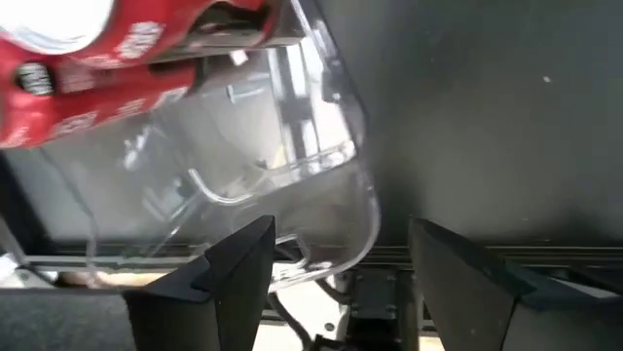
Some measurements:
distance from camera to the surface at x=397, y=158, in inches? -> Around 8.6 in.
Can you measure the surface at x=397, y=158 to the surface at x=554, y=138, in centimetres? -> Around 9.5 cm.
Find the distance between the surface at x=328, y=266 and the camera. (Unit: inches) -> Around 9.7 in.
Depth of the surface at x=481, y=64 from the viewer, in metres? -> Around 0.185 m.
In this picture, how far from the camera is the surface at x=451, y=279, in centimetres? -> Around 7.9 cm.
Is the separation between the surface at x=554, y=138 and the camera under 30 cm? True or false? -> True.
